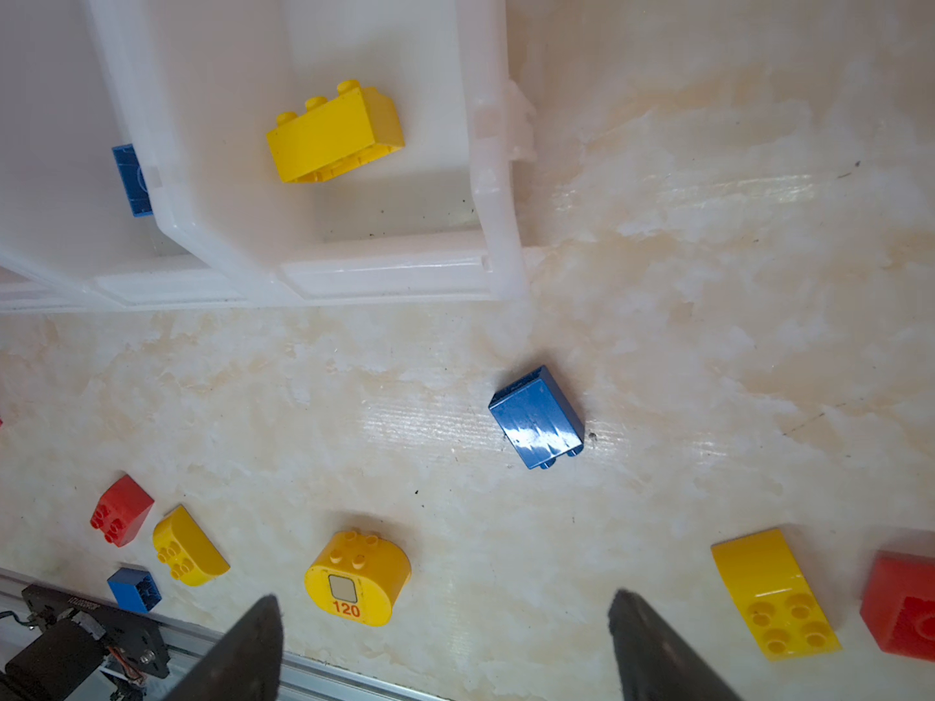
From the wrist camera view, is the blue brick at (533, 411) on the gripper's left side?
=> no
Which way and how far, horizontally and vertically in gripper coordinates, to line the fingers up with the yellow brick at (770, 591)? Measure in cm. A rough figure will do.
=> The alignment correction needed for the yellow brick at (770, 591) in the end effector's frame is 15 cm right and 9 cm down.
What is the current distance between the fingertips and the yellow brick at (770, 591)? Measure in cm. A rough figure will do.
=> The distance separating the yellow brick at (770, 591) from the fingertips is 19 cm.
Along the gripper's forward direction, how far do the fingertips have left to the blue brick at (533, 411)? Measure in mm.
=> In the pointing direction, the distance still to close between the jaws and the blue brick at (533, 411) is 118 mm.
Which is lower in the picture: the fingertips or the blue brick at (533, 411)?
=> The fingertips are lower in the picture.
